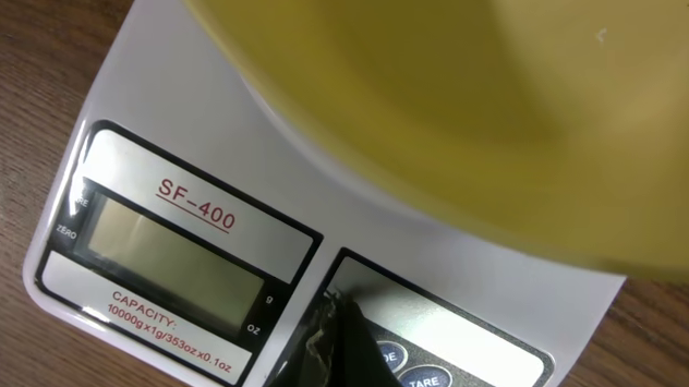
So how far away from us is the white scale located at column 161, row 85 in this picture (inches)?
3.6 in
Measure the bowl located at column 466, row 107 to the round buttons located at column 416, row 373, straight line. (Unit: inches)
3.0 in
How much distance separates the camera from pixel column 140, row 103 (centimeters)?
9.3 cm
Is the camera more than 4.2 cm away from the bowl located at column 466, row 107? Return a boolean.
true
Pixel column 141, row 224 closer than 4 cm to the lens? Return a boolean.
false
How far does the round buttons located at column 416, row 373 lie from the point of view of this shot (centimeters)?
10.0 cm
